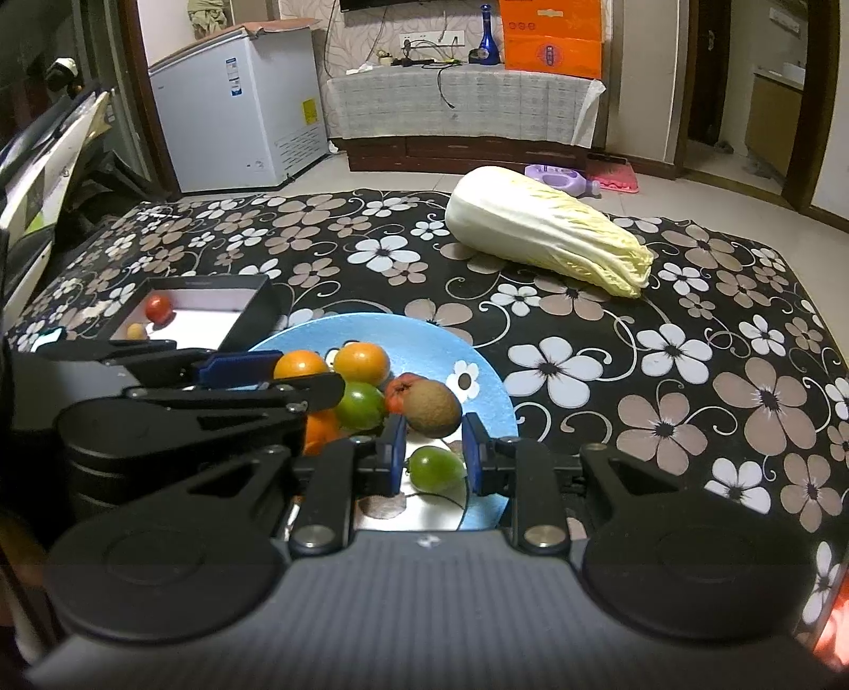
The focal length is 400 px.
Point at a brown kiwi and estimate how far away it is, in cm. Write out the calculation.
Position in the image: (431, 408)
Edges: (421, 432), (444, 385)
Apparent size = √((444 - 421)² + (432 - 385)²) = 52 px
Actual size ≈ 2.0 cm
Distance from the camera = focal length · actual size / apparent size = 400 · 2.0 / 52 = 15.4 cm
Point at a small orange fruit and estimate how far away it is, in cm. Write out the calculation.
Position in the image: (364, 362)
Edges: (335, 357), (389, 368)
Apparent size = √((389 - 335)² + (368 - 357)²) = 55 px
Actual size ≈ 3.8 cm
Distance from the camera = focal length · actual size / apparent size = 400 · 3.8 / 55 = 27.6 cm
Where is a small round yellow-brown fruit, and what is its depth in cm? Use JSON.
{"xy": [133, 329], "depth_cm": 31.8}
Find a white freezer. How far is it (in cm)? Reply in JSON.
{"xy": [237, 99], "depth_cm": 150.3}
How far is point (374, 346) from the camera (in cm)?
26.4
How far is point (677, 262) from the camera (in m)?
0.37
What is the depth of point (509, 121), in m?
1.50
